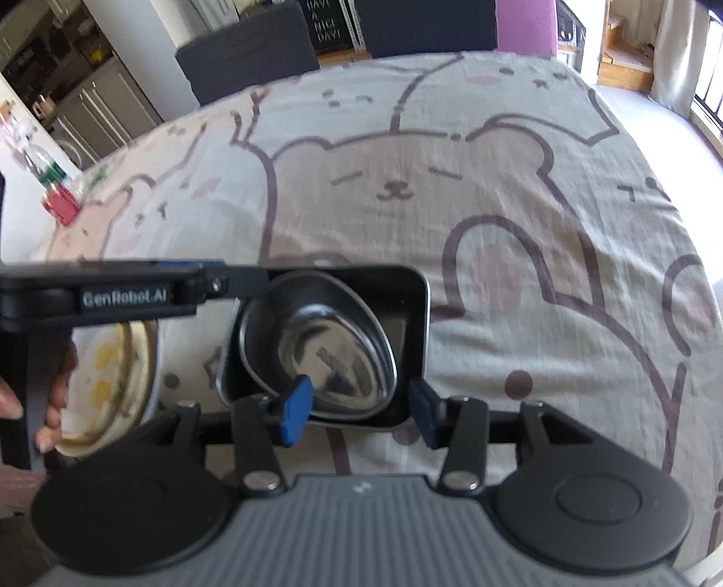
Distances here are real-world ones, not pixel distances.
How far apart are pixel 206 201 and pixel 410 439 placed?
14.18 inches

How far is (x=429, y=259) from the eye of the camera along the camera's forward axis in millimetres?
269

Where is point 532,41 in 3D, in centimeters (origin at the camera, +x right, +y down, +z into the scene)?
(87.5, -135.9, 114.4)

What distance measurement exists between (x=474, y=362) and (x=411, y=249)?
108 millimetres

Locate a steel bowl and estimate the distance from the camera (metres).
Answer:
(326, 348), 0.210 metres

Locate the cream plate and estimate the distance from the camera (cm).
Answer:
(136, 361), 22.3 cm

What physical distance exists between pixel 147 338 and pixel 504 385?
0.279 m

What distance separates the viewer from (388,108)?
0.380 m

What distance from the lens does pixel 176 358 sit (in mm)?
285

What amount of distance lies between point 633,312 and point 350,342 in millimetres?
225

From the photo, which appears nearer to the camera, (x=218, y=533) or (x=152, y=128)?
(x=218, y=533)

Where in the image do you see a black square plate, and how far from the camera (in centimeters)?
[418, 289], 19.6 centimeters

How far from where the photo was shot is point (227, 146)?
429mm

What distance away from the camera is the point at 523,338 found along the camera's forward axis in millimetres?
223

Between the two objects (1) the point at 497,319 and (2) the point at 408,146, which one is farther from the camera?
(2) the point at 408,146

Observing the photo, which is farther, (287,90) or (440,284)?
(287,90)

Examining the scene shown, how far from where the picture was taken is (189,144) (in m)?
0.472

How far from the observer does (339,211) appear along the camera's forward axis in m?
0.315

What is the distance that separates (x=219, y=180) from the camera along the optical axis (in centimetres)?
39.2

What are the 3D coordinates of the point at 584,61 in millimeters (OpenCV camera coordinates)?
(1410, -1556, 1334)

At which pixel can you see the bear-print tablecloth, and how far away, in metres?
(520, 190), 0.279 metres
